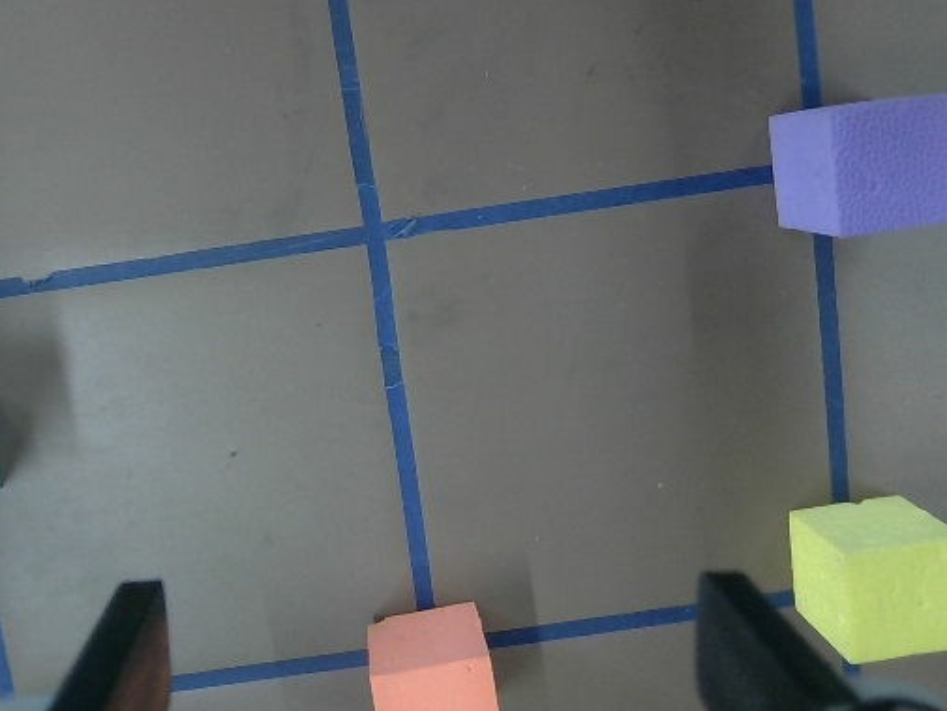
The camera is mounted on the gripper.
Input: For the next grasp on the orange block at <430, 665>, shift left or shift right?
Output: right
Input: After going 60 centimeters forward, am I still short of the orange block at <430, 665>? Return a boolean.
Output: false
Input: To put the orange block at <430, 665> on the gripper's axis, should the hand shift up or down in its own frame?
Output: down
